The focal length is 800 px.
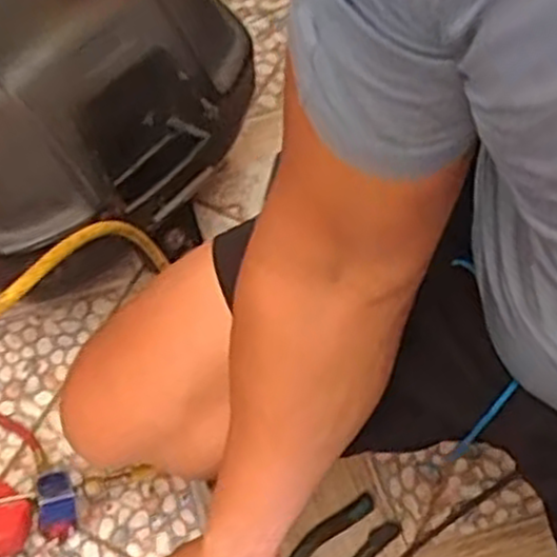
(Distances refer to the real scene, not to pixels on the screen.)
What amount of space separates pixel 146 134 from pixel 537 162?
0.557 m

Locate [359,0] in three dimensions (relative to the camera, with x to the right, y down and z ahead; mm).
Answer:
(27, -92, 287)

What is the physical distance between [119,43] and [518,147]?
0.520m

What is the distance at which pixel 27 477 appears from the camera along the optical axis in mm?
781

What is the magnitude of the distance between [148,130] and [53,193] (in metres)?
0.122

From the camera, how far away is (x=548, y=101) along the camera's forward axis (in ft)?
0.862

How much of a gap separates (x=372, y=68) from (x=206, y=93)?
48.4cm

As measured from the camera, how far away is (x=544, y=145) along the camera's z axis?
276mm

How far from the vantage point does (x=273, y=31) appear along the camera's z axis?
1.113 meters

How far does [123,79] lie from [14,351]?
12.72 inches

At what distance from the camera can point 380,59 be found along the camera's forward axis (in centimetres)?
30.4

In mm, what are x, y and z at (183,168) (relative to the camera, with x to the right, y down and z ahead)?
(-92, -103, 786)

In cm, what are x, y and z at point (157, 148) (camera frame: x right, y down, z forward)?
(-12.2, -12.7, 81.3)

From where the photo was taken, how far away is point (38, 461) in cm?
77.4

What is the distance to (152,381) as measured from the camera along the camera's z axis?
59.4cm

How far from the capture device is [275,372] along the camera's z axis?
456 millimetres

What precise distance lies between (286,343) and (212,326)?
154 millimetres

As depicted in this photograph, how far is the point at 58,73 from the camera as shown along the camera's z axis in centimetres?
70.1
